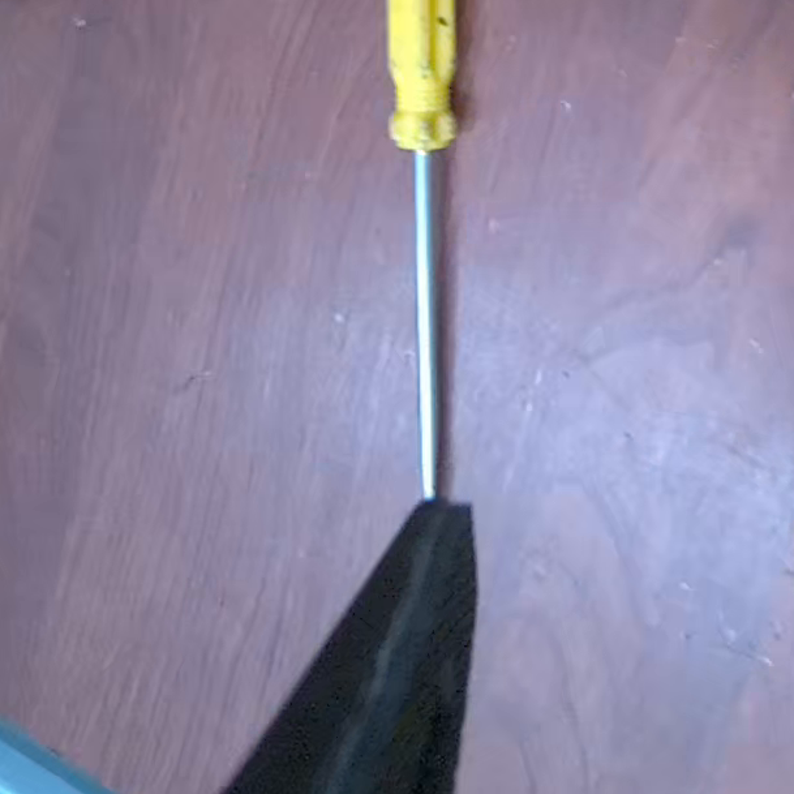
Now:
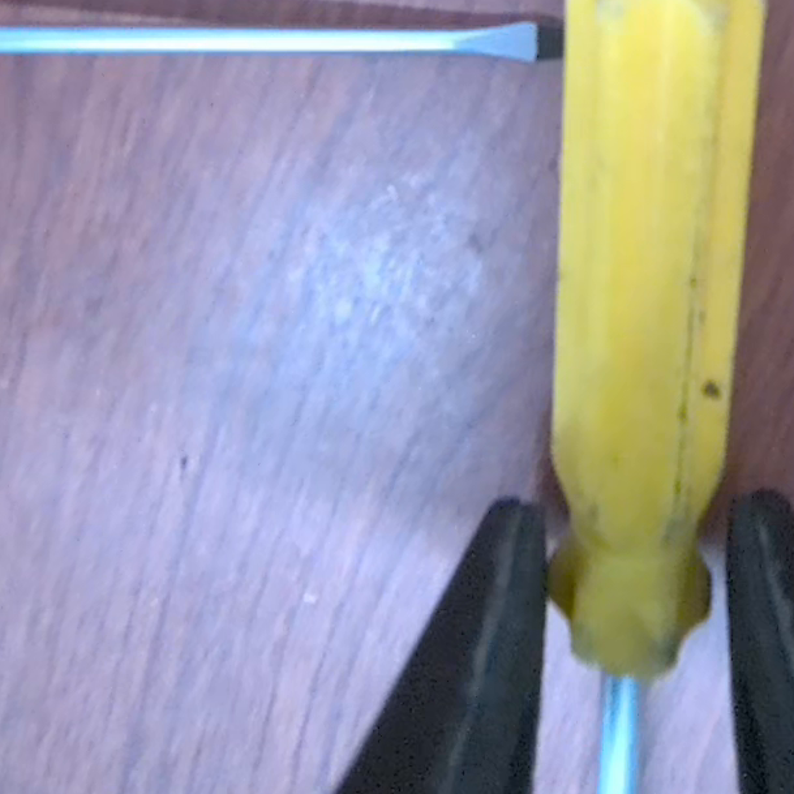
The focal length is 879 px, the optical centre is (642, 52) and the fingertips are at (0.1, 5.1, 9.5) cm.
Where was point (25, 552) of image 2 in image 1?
[192, 164]
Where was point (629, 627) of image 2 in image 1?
[419, 130]
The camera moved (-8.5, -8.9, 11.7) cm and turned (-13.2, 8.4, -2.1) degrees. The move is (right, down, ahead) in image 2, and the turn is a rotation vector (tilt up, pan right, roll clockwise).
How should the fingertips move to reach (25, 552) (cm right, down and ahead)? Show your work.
Same point in image 1: (192, 164)
Lens distortion: small
Corrected for the turn = (192, 164) rotated by (13.2, -8.4, 2.1) degrees = (14, -60)
Shift in y = -60 − 552 = -612 px
Pixels from centre = -60 − 52 = -112 px
Depth = (focal length × move down − pixels from centre × move ahead) ÷ shift = (879 × (-8.9) − (-112) × 11.7) ÷ (-612) = (-7823.1 − (-1310.4)) ÷ (-612) = -6512.7 ÷ (-612) = 10.6 cm
Right of the camera ≈ -7.4 cm
Down from the camera ≈ 5.6 cm
Offset = (right, down, depth) − fingertips = (-7.4, 5.6, 10.6) − (0.1, 5.1, 9.5) = (-7.5, 0.5, 1.1) cm
Would the fingertips close on that exact spot? no
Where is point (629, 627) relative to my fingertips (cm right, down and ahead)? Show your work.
Same point in image 1: (419, 130)
Lens distortion: small
Corrected for the turn = (419, 130) rotated by (13.2, -8.4, 2.1) degrees = (274, -86)
Shift in y = -86 − 627 = -713 px
Pixels from centre = -86 − 52 = -138 px
Depth = (focal length × move down − pixels from centre × move ahead) ÷ shift = (879 × (-8.9) − (-138) × 11.7) ÷ (-713) = (-7823.1 − (-1614.6)) ÷ (-713) = -6208.5 ÷ (-713) = 8.7 cm
Right of the camera ≈ -0.1 cm
Down from the camera ≈ 5.3 cm
Offset = (right, down, depth) − fingertips = (-0.1, 5.3, 8.7) − (0.1, 5.1, 9.5) = (-0.2, 0.2, -0.8) cm
Would the fingertips close on that exact spot? yes
